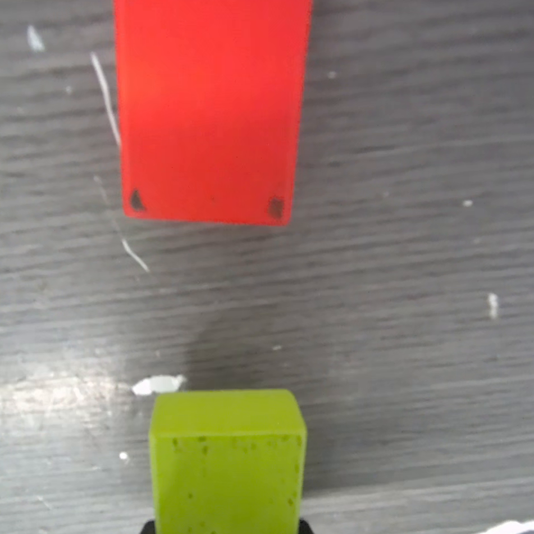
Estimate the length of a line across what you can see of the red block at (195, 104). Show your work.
True size ≈ 2.8 cm
Opposite edges: (119, 104), (300, 104)
Size in the image = 300 − 119 = 181 px
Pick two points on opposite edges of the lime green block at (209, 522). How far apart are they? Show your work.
True size ≈ 2.8 cm
Opposite edges: (156, 524), (297, 520)
Size in the image = √((297 − 156)² + (524 − 520)²) = 141 px
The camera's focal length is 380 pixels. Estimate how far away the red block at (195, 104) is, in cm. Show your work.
Distance = focal length × true size / size in the image = 380 × 2.8 / 181 = 5.9 cm
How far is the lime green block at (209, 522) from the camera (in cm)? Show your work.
Distance = focal length × true size / size in the image = 380 × 2.8 / 141 = 7.5 cm
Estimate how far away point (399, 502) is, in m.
0.105
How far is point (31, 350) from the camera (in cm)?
8.8
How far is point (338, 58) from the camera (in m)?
0.068
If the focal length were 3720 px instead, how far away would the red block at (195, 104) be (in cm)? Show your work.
Distance = focal length × true size / size in the image = 3720 × 2.8 / 181 = 57.5 cm
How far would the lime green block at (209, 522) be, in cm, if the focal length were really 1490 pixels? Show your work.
Distance = focal length × true size / size in the image = 1490 × 2.8 / 141 = 29.6 cm
